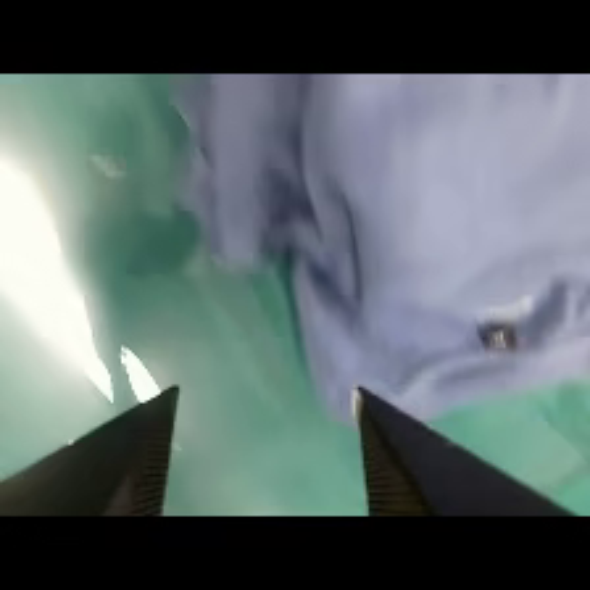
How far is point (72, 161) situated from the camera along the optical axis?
0.870 ft

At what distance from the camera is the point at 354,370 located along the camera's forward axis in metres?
0.309

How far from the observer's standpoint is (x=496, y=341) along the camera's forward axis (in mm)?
328

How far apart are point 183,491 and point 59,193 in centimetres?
16.2

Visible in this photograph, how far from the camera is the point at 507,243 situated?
0.296 metres

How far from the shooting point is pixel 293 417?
335 mm

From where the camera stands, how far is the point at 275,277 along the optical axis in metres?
0.302

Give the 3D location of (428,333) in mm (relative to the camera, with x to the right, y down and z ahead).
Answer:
(76, 14, 314)

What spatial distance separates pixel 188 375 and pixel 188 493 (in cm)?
6.7

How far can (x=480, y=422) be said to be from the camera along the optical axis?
0.372 meters

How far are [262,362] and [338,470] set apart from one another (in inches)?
3.14

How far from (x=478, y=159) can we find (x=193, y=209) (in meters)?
0.127

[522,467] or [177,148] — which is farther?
[522,467]

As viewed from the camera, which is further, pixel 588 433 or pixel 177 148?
pixel 588 433

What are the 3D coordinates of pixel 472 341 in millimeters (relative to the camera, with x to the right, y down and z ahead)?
(102, 18, 326)

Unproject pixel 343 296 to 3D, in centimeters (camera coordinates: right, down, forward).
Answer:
(3.2, -0.4, 29.7)

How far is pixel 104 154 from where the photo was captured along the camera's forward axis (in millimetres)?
267

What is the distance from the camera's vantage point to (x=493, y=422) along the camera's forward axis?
0.374 metres

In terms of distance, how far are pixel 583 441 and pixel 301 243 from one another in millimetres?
240

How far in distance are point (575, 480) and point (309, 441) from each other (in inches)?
7.38

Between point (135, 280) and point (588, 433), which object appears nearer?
point (135, 280)
